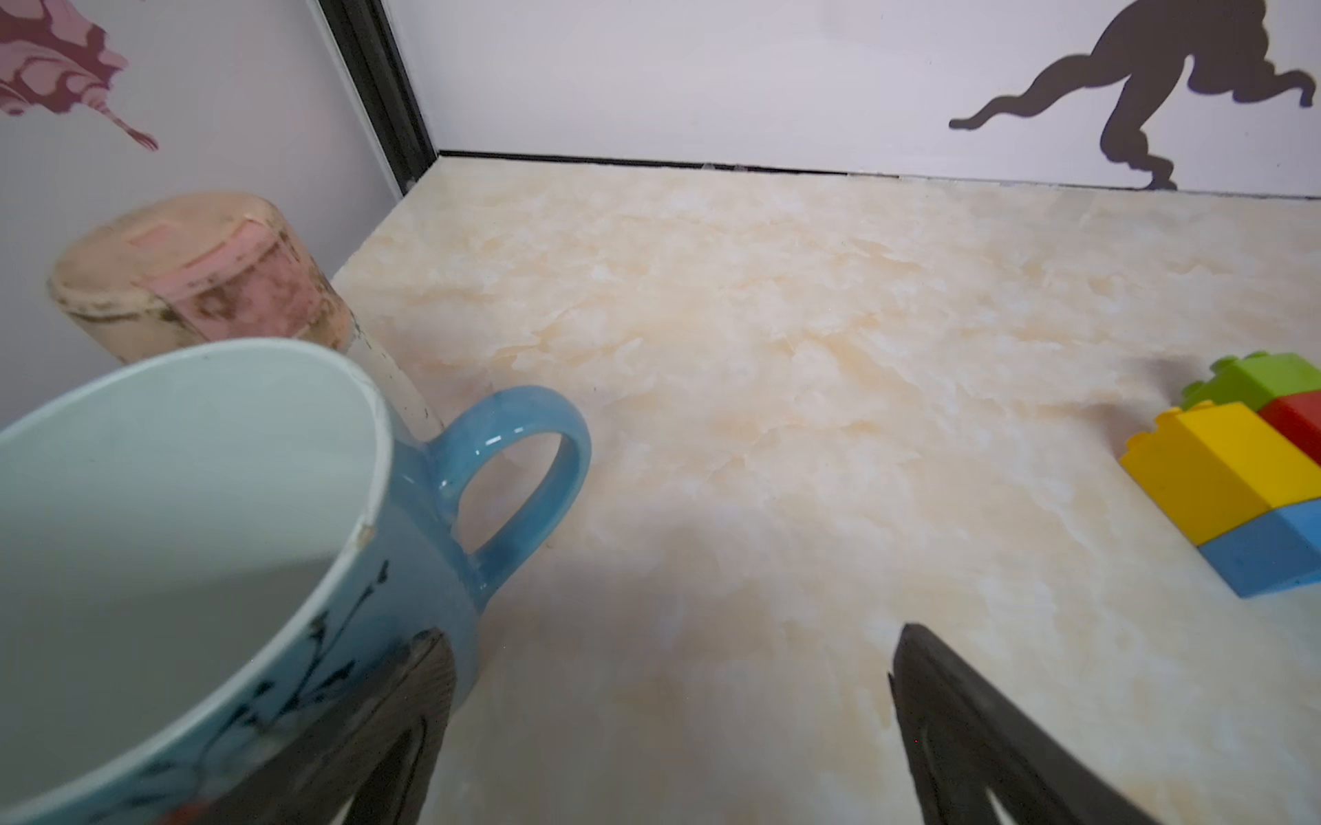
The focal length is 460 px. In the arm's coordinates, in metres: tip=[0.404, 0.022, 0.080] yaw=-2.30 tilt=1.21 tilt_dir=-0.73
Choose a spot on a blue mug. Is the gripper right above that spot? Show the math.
Blue mug: pixel (213, 535)
Going straight down, the gripper lands at: (666, 721)
Offset right in the picture: about -0.113 m
Offset up in the picture: about 0.027 m
Picture right, in the arm's axes = (cos(yaw), sin(yaw)) = (cos(-2.30), sin(-2.30)) = (-0.666, -0.746)
Picture up, in the arm's axes = (-sin(yaw), cos(yaw)) = (0.746, -0.666)
Move = offset right * picture right + offset up * picture up = -0.113 * (-0.666, -0.746) + 0.027 * (0.746, -0.666) = (0.095, 0.066) m
New position = tip + move = (0.404, 0.022) + (0.095, 0.066) = (0.499, 0.088) m
Length of the move = sqrt(0.095^2 + 0.066^2) = 0.116 m
Lined up (within 0.02 m)? 0.116 >= 0.02, so no
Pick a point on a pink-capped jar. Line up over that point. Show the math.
Pink-capped jar: pixel (193, 278)
Going straight down, the gripper lands at: (666, 721)
Offset right in the picture: about -0.105 m
Offset up in the picture: about 0.062 m
Picture right, in the arm's axes = (cos(yaw), sin(yaw)) = (cos(-2.30), sin(-2.30)) = (-0.666, -0.746)
Picture up, in the arm's axes = (-sin(yaw), cos(yaw)) = (0.746, -0.666)
Move = offset right * picture right + offset up * picture up = -0.105 * (-0.666, -0.746) + 0.062 * (0.746, -0.666) = (0.116, 0.037) m
New position = tip + move = (0.404, 0.022) + (0.116, 0.037) = (0.520, 0.059) m
Length of the move = sqrt(0.116^2 + 0.037^2) = 0.122 m
Already lined up (within 0.02 m)? 0.122 >= 0.02, so no
